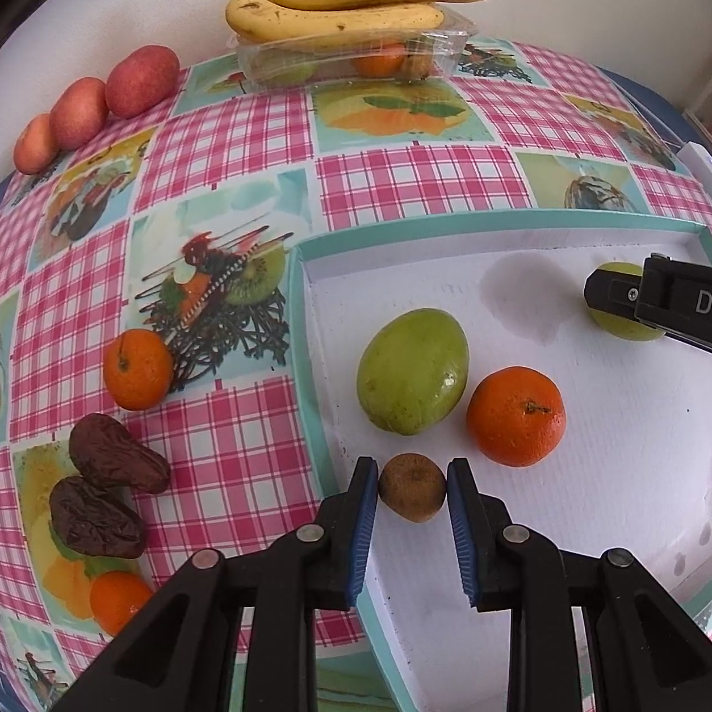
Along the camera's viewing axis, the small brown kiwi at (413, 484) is 11.2 cm out.
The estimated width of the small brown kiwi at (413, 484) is 2.4 cm.
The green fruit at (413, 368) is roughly 4.4 cm across.
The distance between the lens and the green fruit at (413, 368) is 11.5 cm.
